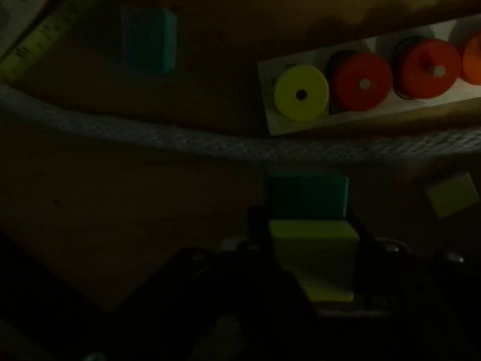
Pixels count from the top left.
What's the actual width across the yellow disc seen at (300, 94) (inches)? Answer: Looks like 1.4 inches.
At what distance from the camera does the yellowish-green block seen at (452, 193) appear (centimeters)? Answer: Depth: 28.4 centimeters.
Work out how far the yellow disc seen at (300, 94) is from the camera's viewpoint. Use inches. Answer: Depth: 9.8 inches.
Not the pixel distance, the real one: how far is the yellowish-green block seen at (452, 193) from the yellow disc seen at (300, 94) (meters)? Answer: Just about 0.146 meters.
